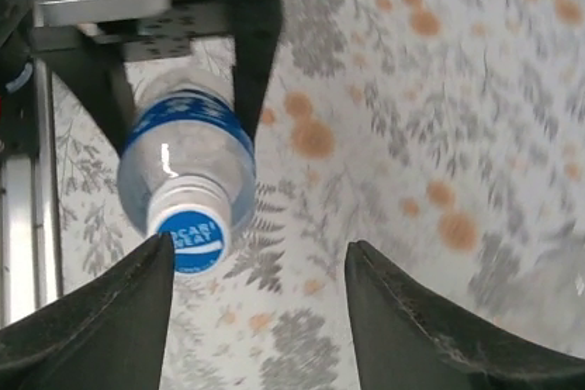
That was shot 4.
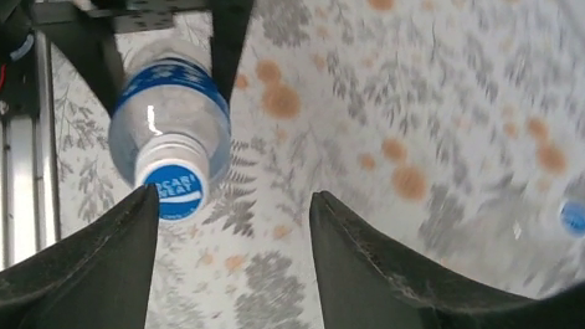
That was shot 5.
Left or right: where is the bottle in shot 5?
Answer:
left
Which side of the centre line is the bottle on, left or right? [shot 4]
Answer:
left
